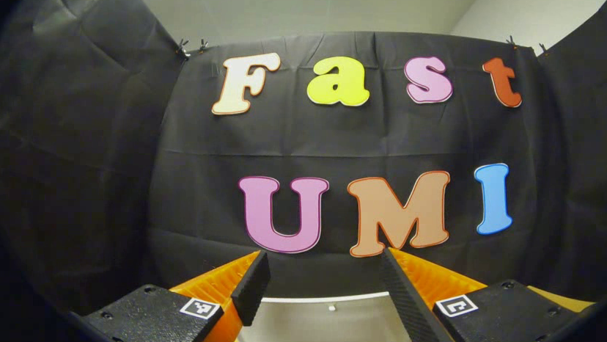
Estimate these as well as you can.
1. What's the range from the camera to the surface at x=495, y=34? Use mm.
The depth is 1023 mm.
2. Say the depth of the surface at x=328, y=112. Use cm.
The depth is 75.4 cm.
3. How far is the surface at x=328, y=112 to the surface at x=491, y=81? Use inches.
Roughly 27.7 in in a straight line.
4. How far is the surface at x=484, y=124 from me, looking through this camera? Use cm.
It's about 64.2 cm away.
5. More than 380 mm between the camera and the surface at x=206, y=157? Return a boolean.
True
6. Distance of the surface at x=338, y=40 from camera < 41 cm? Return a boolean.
False
